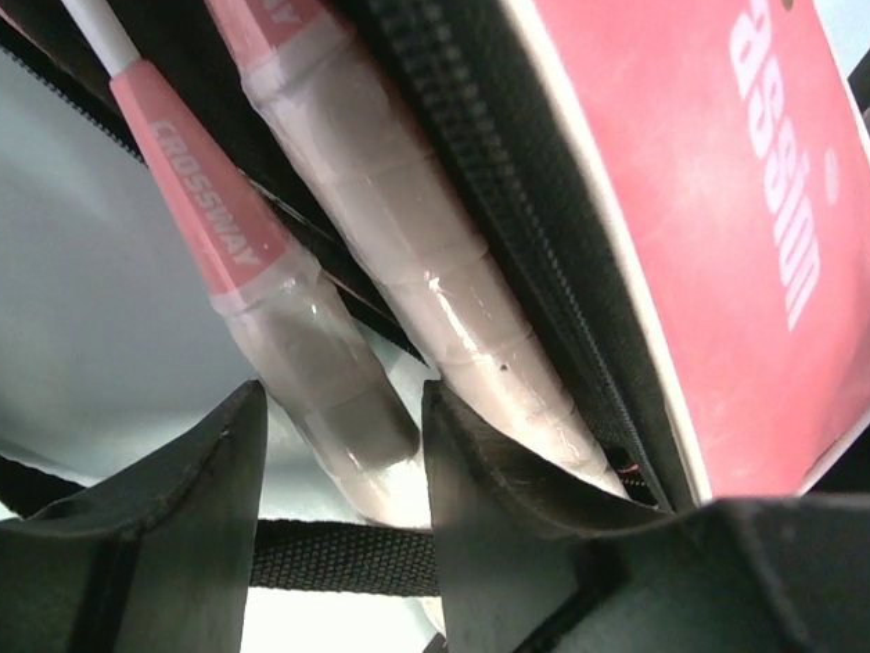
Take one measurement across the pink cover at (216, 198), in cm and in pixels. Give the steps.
Actual span ≈ 4.3 cm
Edge pixels: (149, 62), (255, 276)
Span in pixels = √((255 - 149)² + (276 - 62)²) = 239 px
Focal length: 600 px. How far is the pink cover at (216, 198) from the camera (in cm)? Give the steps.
Distance = focal length · actual span / span in pixels = 600 · 4.3 / 239 = 10.8 cm
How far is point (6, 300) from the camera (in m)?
0.126
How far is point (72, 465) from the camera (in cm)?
14.0
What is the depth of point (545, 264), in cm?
10.1
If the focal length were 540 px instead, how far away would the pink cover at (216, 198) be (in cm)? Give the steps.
Distance = focal length · actual span / span in pixels = 540 · 4.3 / 239 = 9.7 cm
